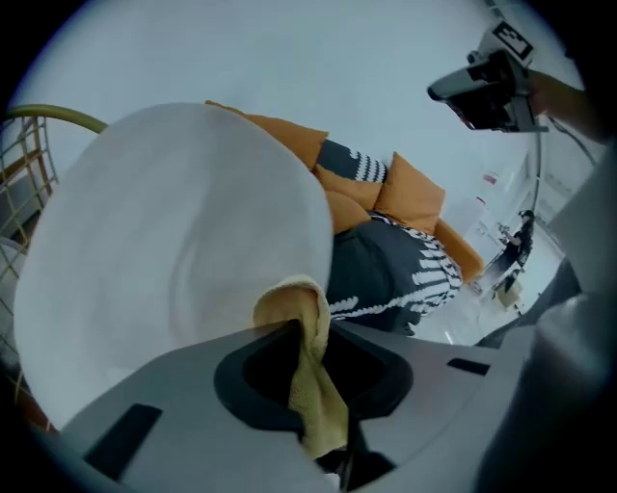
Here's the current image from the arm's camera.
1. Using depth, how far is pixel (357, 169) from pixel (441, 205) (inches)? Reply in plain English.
The estimated distance from pixel (441, 205) to pixel (357, 169) is 27.3 in.
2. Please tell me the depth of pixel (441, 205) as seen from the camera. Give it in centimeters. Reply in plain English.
Pixel (441, 205) sits 80.4 cm from the camera.
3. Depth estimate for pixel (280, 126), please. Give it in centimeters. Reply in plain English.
From the viewpoint of this photo, pixel (280, 126) is 46.5 cm away.
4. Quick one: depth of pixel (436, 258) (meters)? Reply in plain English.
Relative to the camera, pixel (436, 258) sits at a depth of 0.655 m.
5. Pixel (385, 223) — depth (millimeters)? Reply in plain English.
The z-distance from the camera to pixel (385, 223) is 733 mm.
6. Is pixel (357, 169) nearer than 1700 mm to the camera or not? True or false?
true
